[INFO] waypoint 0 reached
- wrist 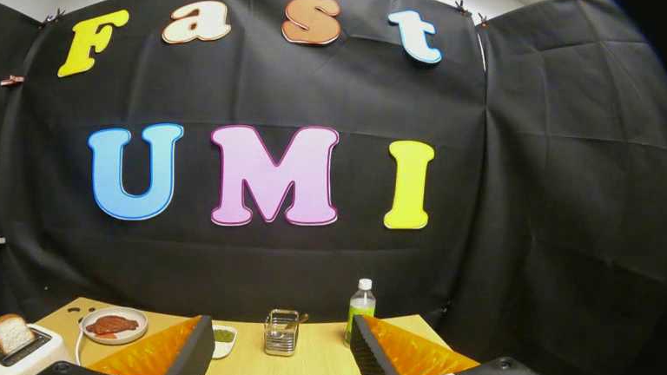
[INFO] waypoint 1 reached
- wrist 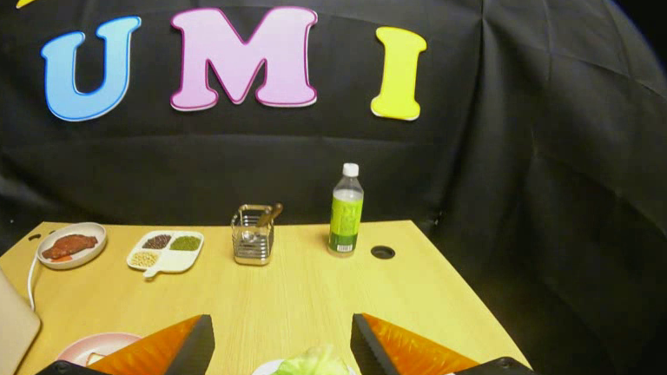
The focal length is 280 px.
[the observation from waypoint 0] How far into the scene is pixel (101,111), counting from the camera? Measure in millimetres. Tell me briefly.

653 mm, roughly.

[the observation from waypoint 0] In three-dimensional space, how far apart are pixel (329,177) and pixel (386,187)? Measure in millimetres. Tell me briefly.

Close to 180 mm.

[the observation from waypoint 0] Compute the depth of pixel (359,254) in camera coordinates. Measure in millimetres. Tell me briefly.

About 821 mm.

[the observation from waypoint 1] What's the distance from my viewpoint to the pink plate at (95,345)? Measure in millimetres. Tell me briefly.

221 mm from the camera.

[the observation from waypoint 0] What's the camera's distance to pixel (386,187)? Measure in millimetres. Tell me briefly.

Roughly 846 mm from the viewpoint.

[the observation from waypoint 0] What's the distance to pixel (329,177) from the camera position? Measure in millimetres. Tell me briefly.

I'd estimate 803 mm.

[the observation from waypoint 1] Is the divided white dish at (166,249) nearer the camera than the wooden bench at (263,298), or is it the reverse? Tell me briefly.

The wooden bench sits closer.

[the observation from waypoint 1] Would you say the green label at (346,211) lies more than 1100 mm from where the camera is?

no

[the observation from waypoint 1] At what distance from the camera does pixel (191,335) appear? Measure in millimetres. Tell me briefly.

The depth is 101 mm.

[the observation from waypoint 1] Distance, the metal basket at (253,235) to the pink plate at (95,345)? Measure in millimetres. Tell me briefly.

Straight line: 354 mm.

